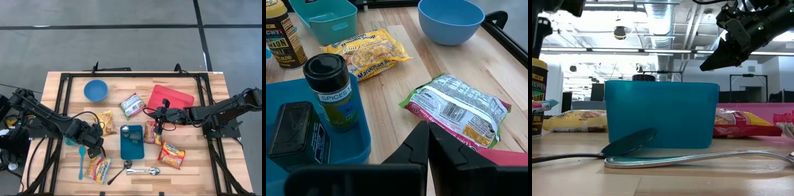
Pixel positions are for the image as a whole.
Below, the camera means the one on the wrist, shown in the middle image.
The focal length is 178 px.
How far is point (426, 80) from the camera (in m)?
0.344
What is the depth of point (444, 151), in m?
0.068
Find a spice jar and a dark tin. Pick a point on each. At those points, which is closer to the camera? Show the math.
Spice jar: at (335, 93), depth ≈ 19.7 cm
Dark tin: at (294, 133), depth ≈ 16.1 cm
Comparison: 16.1 < 19.7
Closer to the camera: dark tin
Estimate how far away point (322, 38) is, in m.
0.363
